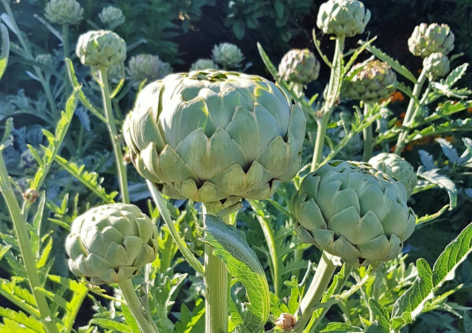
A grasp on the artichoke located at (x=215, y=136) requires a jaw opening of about 4.7 in.
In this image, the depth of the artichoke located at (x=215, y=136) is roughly 16.3 in.
